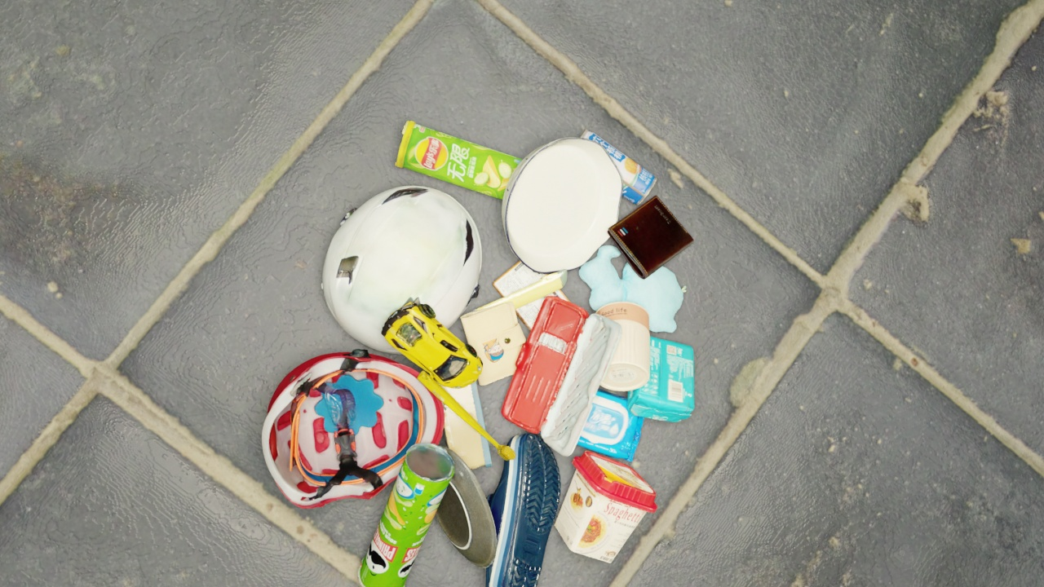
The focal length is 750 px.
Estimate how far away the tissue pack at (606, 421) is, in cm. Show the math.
Edges: (622, 397), (603, 455)
Physical size across the line of sight ≈ 9.2 cm
Size in the image = √((622 - 603)² + (455 - 397)²) = 61 px
Depth = focal length · physical size / size in the image = 750 · 9.2 / 61 = 113.1 cm
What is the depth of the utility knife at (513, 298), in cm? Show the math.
Edges: (468, 316), (564, 270)
Physical size across the line of sight ≈ 15.9 cm
Size in the image = √((564 - 468)² + (316 - 270)²) = 106 px
Depth = focal length · physical size / size in the image = 750 · 15.9 / 106 = 112.5 cm
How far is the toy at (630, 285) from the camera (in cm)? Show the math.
Edges: (579, 268), (681, 306)
Physical size across the line of sight ≈ 16.7 cm
Size in the image = √((681 - 579)² + (306 - 268)²) = 109 px
Depth = focal length · physical size / size in the image = 750 · 16.7 / 109 = 114.9 cm
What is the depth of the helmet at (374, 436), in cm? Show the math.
Edges: (261, 429), (443, 429)
Physical size across the line of sight ≈ 25.4 cm
Size in the image = 443 - 261 = 182 px
Depth = focal length · physical size / size in the image = 750 · 25.4 / 182 = 104.7 cm
